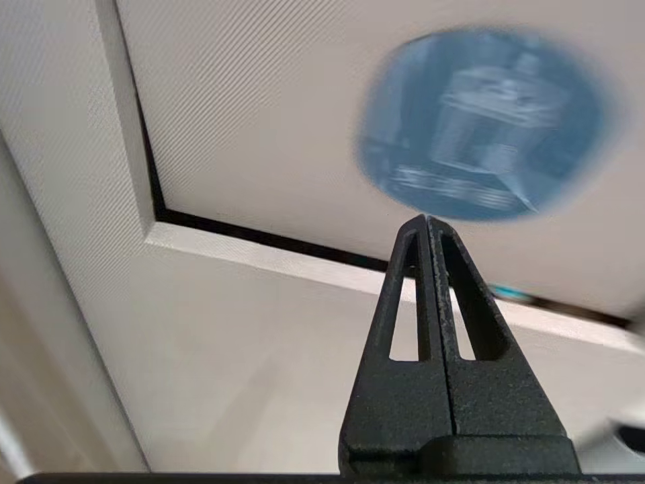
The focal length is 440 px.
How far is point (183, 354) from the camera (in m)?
0.29
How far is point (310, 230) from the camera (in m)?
0.23
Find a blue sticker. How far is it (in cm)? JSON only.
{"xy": [482, 128], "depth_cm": 17.2}
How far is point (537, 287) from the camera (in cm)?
26.2
